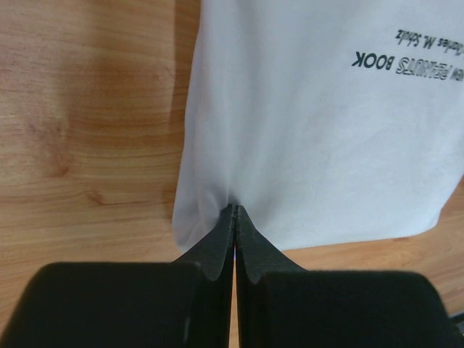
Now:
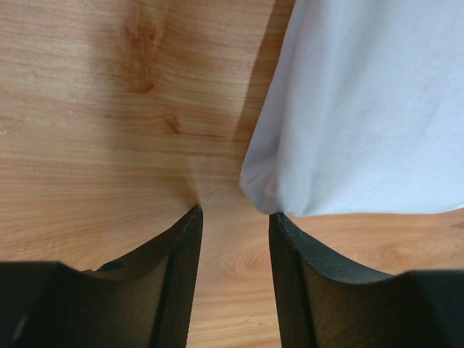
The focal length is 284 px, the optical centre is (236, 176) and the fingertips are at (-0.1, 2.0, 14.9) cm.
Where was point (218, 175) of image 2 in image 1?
[151, 235]
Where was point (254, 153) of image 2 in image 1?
[180, 211]
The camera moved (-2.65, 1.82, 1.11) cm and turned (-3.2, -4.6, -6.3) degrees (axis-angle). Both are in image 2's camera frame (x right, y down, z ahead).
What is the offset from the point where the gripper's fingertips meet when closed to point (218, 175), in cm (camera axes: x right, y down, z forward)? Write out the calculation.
In image 1: (151, 235)
Lens distortion: small
With the camera's turn undone = (151, 235) rotated by (3.2, 4.6, 6.3) degrees = (171, 209)
Shift in x = 171 − 218 = -47 px
Pixels from centre = 171 − 236 = -65 px
Depth = (focal length × move right − pixels from centre × move ahead) ÷ shift = (284 × (-2.65) − (-65) × 1.11) ÷ (-47) = (-752.6 − (-72.15)) ÷ (-47) = -680.45 ÷ (-47) = 14.5 cm
Right of the camera = (x − centre x) × depth ÷ focal length = (218 − 236) × 14.5 ÷ 284 = -0.9 cm
Down from the camera = (y − centre y) × depth ÷ focal length = (175 − 176) × 14.5 ÷ 284 = -0.1 cm
From the fingertips = (right, down, depth) − fingertips = (-0.9, -0.1, 14.5) − (-0.1, 2.0, 14.9) = (-0.8, -2.1, -0.4) cm
Between the fingers? maybe
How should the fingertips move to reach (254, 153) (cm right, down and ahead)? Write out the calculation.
In image 1: (180, 211)
Lens distortion: small
With the camera's turn undone = (180, 211) rotated by (3.2, 4.6, 6.3) degrees = (201, 190)
Shift in x = 201 − 254 = -53 px
Pixels from centre = 201 − 236 = -35 px
Depth = (focal length × move right − pixels from centre × move ahead) ÷ shift = (284 × (-2.65) − (-35) × 1.11) ÷ (-53) = (-752.6 − (-38.85)) ÷ (-53) = -713.75 ÷ (-53) = 13.5 cm
Right of the camera = (x − centre x) × depth ÷ focal length = (254 − 236) × 13.5 ÷ 284 = 0.9 cm
Down from the camera = (y − centre y) × depth ÷ focal length = (153 − 176) × 13.5 ÷ 284 = -1.1 cm
From the fingertips = (right, down, depth) − fingertips = (0.9, -1.1, 13.5) − (-0.1, 2.0, 14.9) = (1.0, -3.1, -1.4) cm
Between the fingers? no
